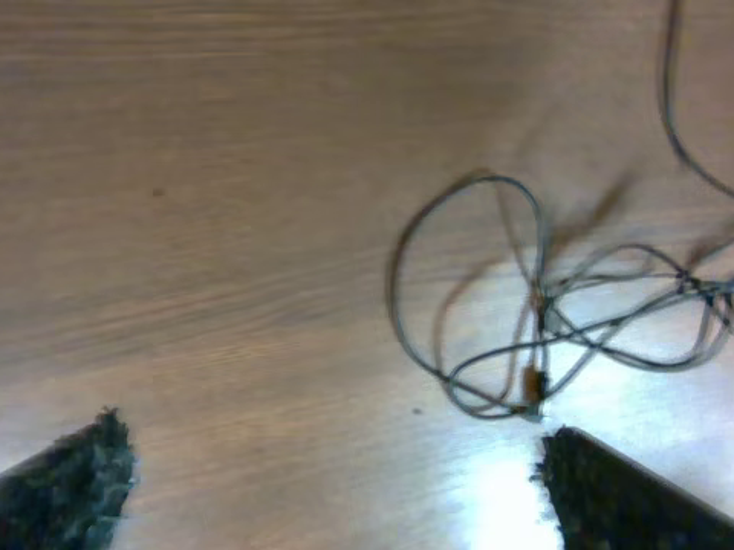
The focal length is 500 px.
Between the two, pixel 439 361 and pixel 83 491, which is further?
pixel 439 361

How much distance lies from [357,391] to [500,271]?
0.14 meters

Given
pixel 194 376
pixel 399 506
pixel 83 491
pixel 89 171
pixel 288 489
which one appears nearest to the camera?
pixel 83 491

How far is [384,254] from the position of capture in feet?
1.11

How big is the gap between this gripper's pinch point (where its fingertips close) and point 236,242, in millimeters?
234

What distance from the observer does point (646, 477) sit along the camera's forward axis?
0.07m

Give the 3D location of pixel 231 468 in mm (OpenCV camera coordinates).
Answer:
(-92, 131, 333)

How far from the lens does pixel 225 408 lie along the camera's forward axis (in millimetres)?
325

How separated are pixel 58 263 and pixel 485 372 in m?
0.30

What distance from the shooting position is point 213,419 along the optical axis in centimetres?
32.4

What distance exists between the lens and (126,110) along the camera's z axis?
27.9cm

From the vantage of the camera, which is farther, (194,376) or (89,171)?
(194,376)

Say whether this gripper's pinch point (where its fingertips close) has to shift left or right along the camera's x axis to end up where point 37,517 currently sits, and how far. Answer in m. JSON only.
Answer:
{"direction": "left", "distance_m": 0.041}

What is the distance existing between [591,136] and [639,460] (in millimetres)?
285

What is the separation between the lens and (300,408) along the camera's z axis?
0.34 meters

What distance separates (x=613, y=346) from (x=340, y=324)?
0.762 feet

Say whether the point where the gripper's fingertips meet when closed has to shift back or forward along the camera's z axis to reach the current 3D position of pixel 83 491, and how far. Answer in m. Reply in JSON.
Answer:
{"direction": "back", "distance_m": 0.019}

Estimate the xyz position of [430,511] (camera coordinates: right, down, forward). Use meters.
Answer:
(0.049, 0.184, 0.386)

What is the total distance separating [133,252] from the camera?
0.959 ft

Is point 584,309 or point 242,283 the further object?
point 584,309

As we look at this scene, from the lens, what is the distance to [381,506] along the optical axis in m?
0.37

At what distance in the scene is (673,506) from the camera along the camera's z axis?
0.07 metres

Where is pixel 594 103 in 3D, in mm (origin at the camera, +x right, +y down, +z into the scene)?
(166, -126, 367)

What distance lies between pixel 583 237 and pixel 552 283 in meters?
0.04

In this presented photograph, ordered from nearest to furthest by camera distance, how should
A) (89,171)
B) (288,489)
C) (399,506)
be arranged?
1. (89,171)
2. (288,489)
3. (399,506)

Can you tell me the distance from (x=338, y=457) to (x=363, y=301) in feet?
0.38

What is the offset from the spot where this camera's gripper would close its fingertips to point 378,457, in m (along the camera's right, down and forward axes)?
(0.012, 0.100, 0.269)
